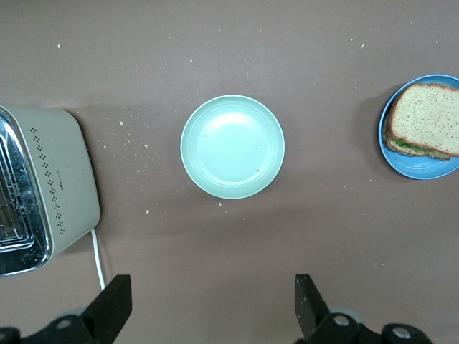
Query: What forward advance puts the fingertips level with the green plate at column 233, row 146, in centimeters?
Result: ~39.1 cm
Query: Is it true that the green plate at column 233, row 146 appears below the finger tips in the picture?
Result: no
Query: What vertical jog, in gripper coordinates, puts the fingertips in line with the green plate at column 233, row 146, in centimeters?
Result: up: 8.4 cm
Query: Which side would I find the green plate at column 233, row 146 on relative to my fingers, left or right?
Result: right
